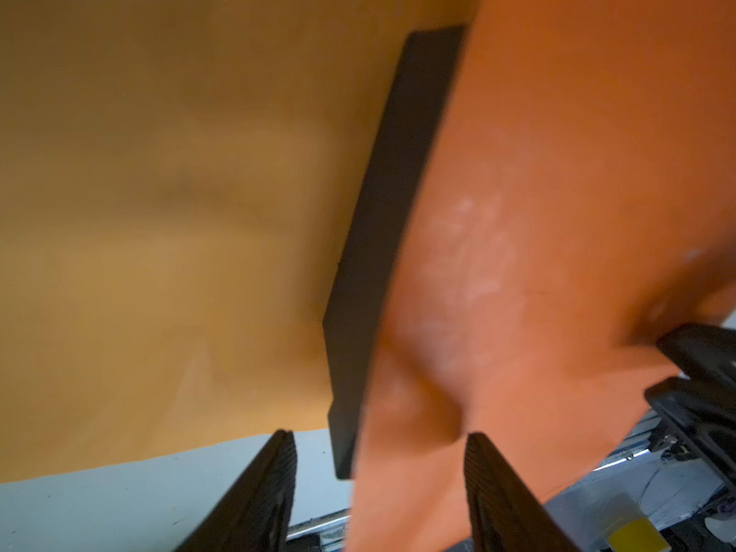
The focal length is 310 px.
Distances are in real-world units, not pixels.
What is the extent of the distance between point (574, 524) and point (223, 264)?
0.65 m

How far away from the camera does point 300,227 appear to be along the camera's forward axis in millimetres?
138

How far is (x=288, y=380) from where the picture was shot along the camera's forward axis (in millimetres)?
184

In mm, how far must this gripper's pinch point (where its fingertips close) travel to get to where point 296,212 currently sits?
92

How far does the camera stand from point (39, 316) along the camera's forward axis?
0.434ft

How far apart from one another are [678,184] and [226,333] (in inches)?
6.88

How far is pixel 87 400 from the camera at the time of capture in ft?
0.52

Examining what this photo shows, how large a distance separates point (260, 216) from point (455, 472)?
0.399ft

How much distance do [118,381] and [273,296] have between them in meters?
0.09

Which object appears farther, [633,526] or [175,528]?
[633,526]

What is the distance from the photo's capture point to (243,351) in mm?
165

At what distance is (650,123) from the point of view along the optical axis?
2.31 inches

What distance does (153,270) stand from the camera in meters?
0.13

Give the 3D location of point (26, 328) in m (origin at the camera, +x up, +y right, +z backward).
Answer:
(-0.020, -0.141, -0.134)

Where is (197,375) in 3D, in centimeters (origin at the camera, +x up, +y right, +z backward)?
(-4.9, -9.0, -16.6)

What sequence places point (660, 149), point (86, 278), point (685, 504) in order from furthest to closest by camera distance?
point (685, 504) > point (86, 278) > point (660, 149)

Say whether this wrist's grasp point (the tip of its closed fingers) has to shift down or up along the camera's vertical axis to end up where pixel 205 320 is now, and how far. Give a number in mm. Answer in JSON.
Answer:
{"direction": "up", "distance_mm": 30}

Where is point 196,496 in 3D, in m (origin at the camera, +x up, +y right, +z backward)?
(-0.144, -0.119, -0.221)

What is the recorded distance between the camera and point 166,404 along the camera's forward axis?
17.2 centimetres

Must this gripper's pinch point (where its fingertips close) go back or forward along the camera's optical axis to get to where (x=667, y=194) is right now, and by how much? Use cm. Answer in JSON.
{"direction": "back", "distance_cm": 2.5}

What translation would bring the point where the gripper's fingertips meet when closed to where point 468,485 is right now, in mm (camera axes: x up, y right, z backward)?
(-11, 28, -1)

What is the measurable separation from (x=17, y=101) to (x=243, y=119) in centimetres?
6.4

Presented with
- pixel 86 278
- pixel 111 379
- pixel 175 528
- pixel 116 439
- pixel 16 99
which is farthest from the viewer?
pixel 175 528

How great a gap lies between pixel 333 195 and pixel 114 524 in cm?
25.8

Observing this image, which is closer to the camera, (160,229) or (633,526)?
(160,229)

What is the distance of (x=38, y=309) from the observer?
13.1cm
